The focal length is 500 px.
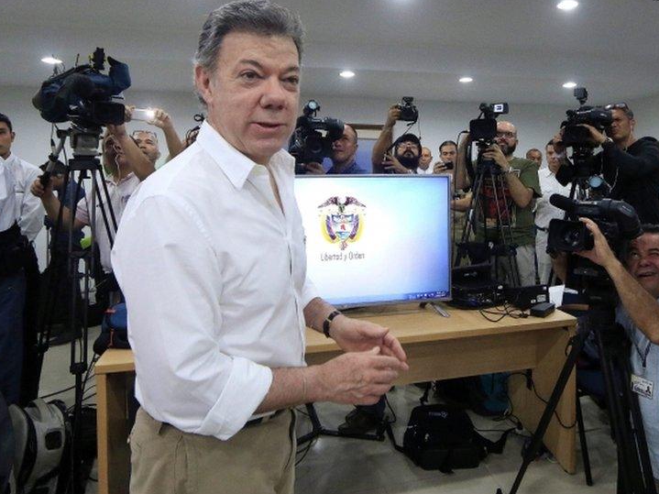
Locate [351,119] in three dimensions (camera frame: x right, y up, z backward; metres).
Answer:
(0.33, 1.89, -7.42)

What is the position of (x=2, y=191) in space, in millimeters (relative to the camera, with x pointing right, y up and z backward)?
(-1417, 244, -2296)

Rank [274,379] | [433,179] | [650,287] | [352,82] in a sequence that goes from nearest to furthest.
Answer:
[274,379] → [650,287] → [433,179] → [352,82]

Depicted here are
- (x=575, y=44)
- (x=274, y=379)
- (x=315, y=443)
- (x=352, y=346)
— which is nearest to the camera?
(x=274, y=379)

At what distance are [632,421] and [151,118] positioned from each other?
1.99 m

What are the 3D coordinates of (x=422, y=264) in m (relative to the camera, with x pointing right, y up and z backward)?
(0.39, -0.07, -2.07)

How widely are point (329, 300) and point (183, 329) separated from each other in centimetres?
126

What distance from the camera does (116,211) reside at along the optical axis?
8.83 feet

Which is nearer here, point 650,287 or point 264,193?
point 264,193

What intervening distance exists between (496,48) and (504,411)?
406 cm

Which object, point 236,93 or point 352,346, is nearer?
point 236,93

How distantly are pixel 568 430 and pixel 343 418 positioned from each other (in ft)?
3.85

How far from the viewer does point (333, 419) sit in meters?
2.76

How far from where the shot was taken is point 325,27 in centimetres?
459

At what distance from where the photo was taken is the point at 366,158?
7.52m

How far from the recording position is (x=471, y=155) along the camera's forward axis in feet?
9.25

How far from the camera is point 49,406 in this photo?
2.17 m

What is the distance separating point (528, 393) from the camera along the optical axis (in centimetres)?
247

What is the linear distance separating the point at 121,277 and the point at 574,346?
138cm

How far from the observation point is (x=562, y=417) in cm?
212

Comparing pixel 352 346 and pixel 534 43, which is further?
pixel 534 43

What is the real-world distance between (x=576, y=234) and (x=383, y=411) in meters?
1.57

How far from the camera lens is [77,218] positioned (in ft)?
9.14
